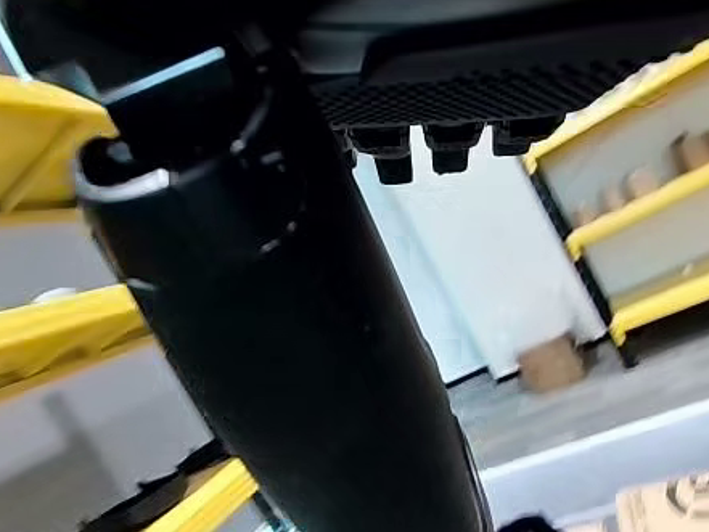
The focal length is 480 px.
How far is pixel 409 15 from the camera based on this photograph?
0.05m

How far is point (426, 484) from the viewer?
0.07 m

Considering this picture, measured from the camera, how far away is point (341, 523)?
66mm

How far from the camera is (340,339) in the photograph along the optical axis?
5.6 cm

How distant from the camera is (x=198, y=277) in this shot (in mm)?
51

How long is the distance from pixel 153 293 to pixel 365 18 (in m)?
0.04

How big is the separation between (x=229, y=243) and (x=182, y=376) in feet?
0.06

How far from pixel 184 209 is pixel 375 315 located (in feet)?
0.08

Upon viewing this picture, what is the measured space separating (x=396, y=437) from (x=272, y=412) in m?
0.02

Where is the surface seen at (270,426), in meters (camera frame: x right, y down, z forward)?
(-0.010, 0.020, 0.059)

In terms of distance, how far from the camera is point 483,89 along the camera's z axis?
62 millimetres

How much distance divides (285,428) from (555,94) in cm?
5.6

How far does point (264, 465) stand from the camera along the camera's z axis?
0.06 m

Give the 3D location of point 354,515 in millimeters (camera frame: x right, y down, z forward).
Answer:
(0, 35, 66)

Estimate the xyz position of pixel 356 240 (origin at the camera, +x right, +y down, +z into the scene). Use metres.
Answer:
(0.000, -0.003, 0.057)

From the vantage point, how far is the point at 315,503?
0.211 ft

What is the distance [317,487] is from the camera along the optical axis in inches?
2.49
